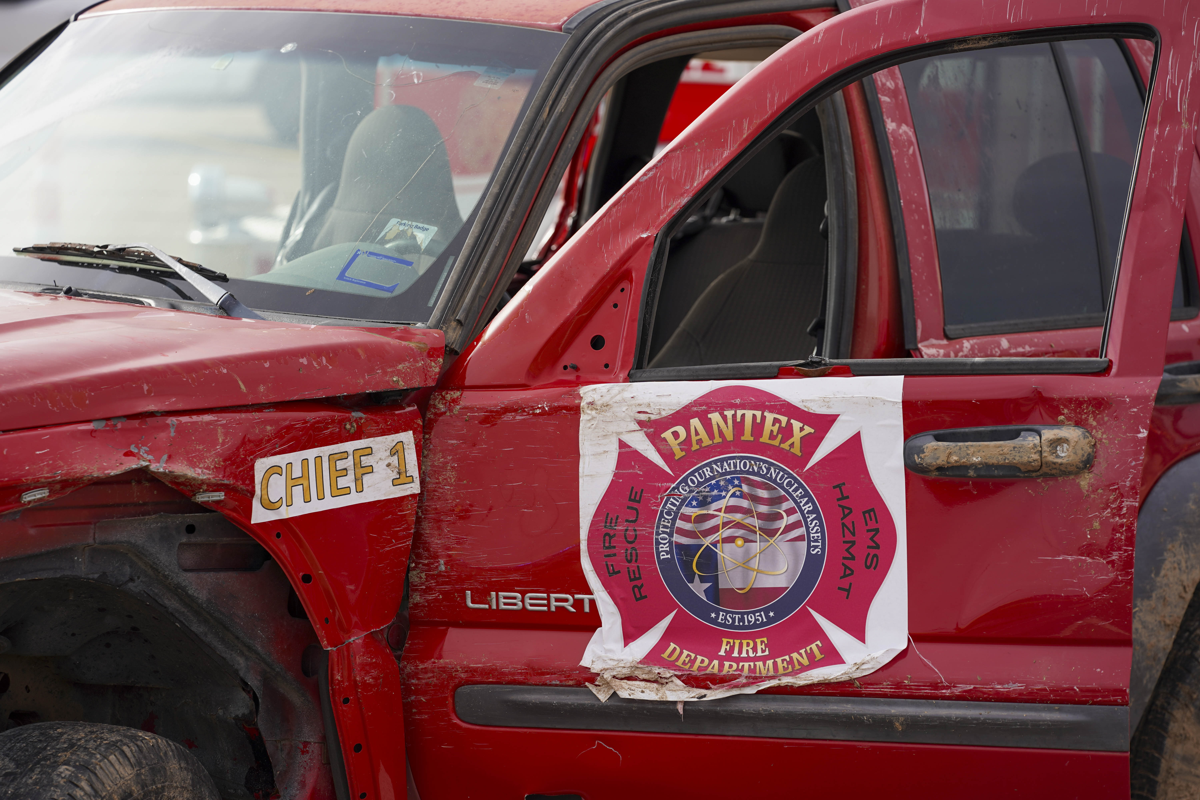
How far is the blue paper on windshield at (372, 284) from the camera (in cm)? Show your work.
Edges: (336, 279), (413, 263)
True size ≈ 10.9 cm
Size in the image = √((413 - 336)² + (279 - 263)²) = 79 px
Focal length ≈ 4100 px
Depth = focal length × true size / size in the image = 4100 × 10.9 / 79 = 565.7 cm
